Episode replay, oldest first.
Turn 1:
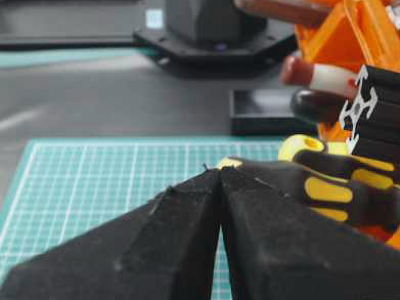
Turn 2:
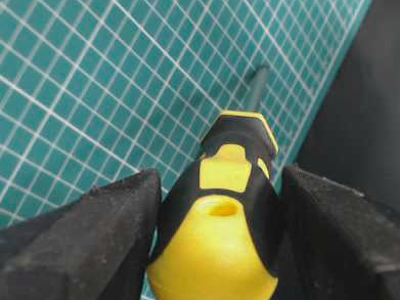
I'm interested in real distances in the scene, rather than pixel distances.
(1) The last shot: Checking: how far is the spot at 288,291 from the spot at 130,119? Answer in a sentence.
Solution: The real-world distance between the spot at 288,291 and the spot at 130,119 is approximately 8.4 inches.
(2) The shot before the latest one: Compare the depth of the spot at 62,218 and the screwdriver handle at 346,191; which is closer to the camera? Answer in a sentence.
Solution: Comparing how far the spot at 62,218 and the screwdriver handle at 346,191 are from the camera, the nearer is the screwdriver handle at 346,191.
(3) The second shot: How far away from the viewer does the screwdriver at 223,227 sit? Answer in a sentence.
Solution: The screwdriver at 223,227 has a depth from the camera of 5.1 inches.
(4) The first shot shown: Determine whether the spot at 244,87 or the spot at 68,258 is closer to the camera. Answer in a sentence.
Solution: Between the spot at 244,87 and the spot at 68,258, the one that comes first in depth is the spot at 68,258.
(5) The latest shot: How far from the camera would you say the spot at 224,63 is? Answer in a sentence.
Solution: Seen from the camera, the spot at 224,63 lies at a depth of 12.0 inches.
